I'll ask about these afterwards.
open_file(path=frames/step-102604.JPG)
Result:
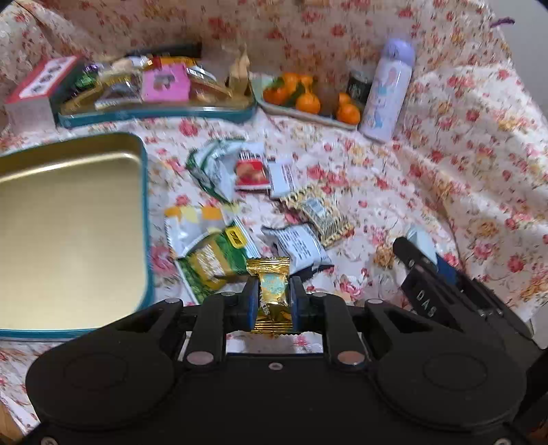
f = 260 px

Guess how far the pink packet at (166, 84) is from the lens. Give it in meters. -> I'd say 0.291m.
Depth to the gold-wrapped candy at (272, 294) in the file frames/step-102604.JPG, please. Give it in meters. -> Close to 0.134m.
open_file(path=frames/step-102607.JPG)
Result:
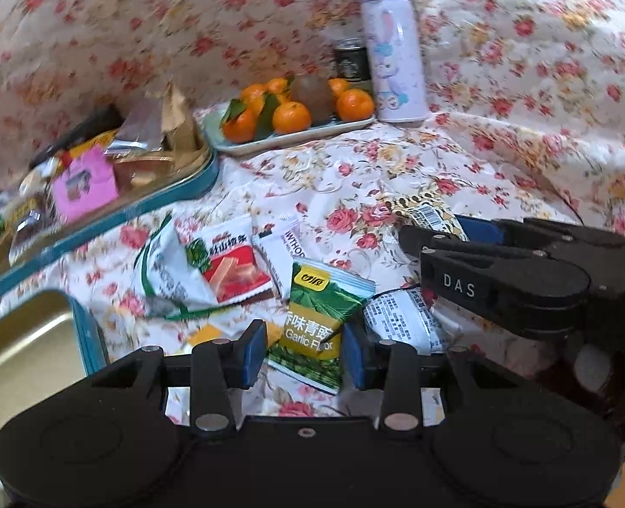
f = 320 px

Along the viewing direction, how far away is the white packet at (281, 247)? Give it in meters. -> Maybe 0.217m.
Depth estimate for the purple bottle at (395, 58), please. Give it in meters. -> I'd estimate 0.298m.
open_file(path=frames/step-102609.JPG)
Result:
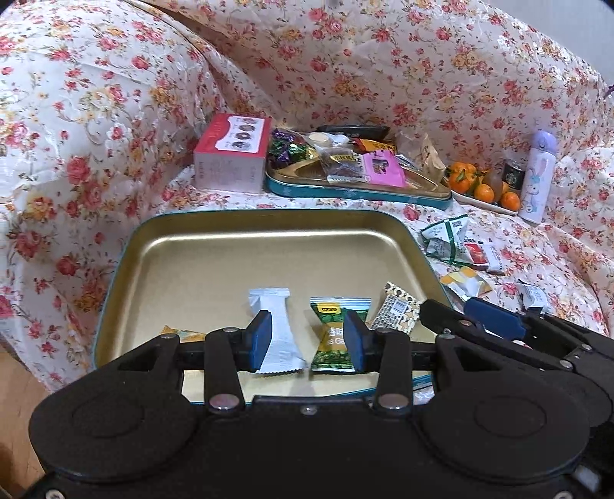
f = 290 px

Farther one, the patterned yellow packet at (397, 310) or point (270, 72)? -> Point (270, 72), I'd say.
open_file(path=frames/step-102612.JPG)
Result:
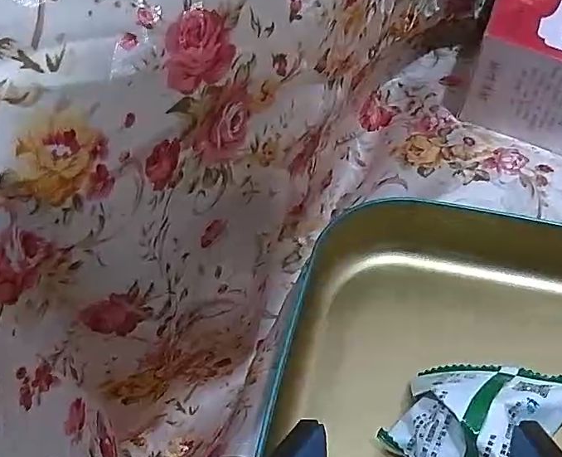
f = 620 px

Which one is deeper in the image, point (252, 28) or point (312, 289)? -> Point (312, 289) is the farther one.
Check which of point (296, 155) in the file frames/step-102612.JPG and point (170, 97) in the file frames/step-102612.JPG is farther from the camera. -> Point (296, 155) in the file frames/step-102612.JPG is farther.
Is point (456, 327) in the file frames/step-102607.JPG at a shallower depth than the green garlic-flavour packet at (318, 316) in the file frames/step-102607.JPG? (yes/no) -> no
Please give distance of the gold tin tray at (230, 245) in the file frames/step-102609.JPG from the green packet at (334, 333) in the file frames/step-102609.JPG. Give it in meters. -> I'd say 0.156m.
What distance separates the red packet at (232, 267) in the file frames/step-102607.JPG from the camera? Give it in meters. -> Maybe 0.211m.
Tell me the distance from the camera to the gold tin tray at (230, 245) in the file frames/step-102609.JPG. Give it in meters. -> Approximately 0.308m.
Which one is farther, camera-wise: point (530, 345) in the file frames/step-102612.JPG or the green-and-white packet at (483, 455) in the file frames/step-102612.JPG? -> The more distant is point (530, 345) in the file frames/step-102612.JPG.
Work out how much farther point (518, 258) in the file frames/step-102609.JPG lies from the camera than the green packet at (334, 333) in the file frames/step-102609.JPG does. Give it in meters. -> It's 0.148m farther away.
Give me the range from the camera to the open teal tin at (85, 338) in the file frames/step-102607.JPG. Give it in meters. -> 0.157m or so.
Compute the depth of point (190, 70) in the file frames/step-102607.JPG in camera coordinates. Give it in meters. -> Maybe 0.335m.
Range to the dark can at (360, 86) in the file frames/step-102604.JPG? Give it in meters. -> Depth: 0.410m.
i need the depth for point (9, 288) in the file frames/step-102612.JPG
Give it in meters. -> Close to 0.153m.
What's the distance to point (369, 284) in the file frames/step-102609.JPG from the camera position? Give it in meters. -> 0.296m.
